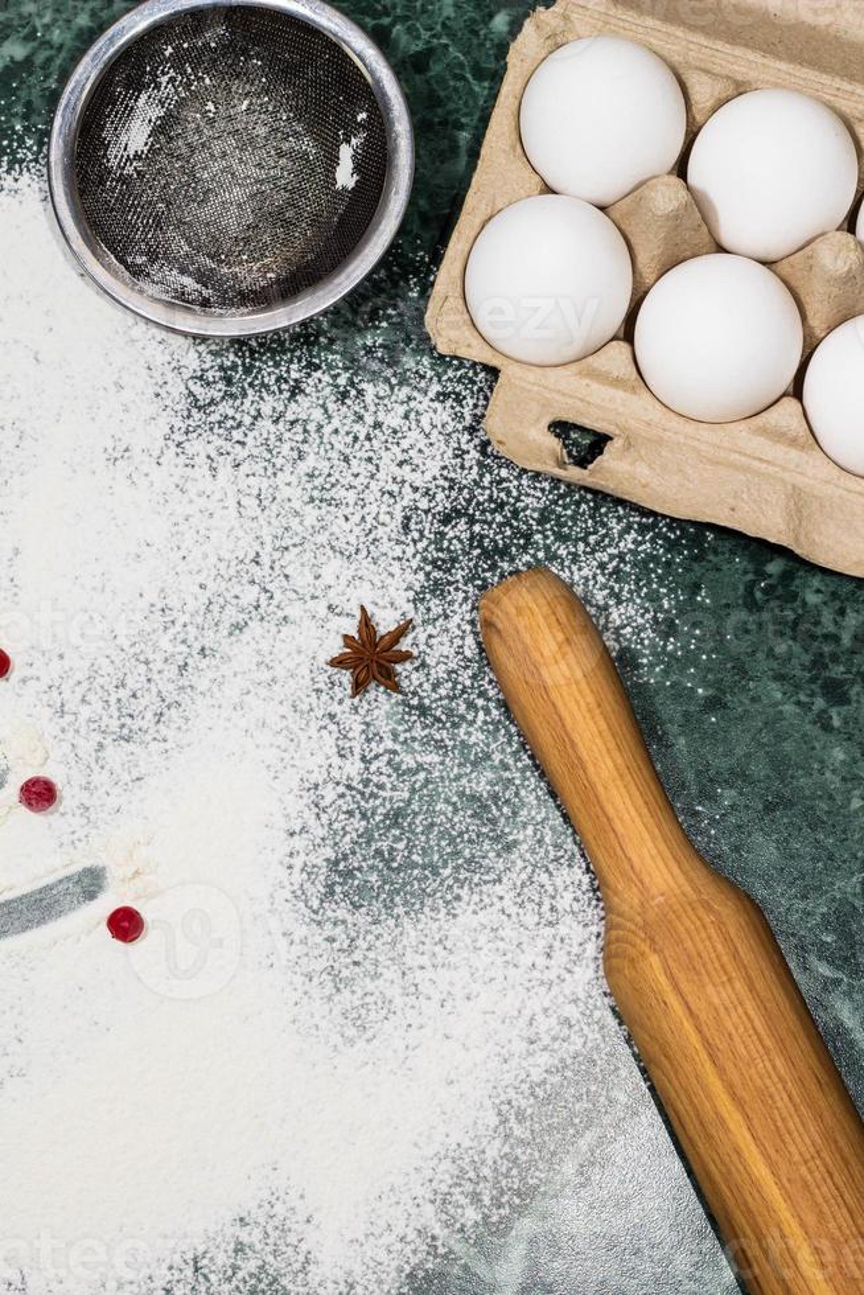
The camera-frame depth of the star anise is 52.9 centimetres.
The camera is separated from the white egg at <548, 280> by 47.2 centimetres.
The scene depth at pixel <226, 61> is 51.6 centimetres.
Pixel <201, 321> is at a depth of 50.7 centimetres.
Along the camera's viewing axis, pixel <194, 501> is 53.7 centimetres out.
